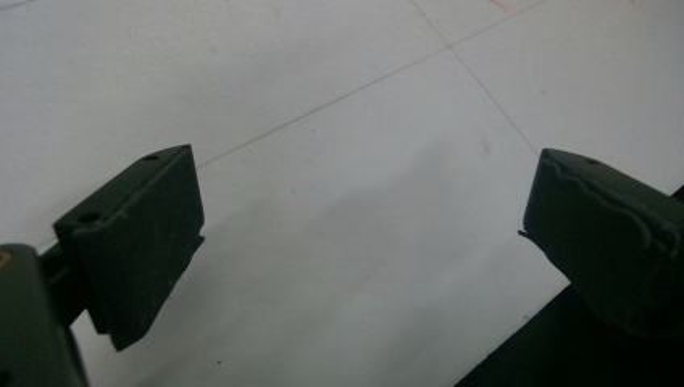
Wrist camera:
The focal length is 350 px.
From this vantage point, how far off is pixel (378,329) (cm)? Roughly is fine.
Roughly 11 centimetres
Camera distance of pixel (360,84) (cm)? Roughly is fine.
Roughly 14 centimetres
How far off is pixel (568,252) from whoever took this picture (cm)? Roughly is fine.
Roughly 7 centimetres
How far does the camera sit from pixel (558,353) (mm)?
Roughly 119 millimetres
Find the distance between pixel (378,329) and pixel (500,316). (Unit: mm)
Roughly 44 millimetres
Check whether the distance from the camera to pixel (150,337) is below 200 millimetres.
Yes
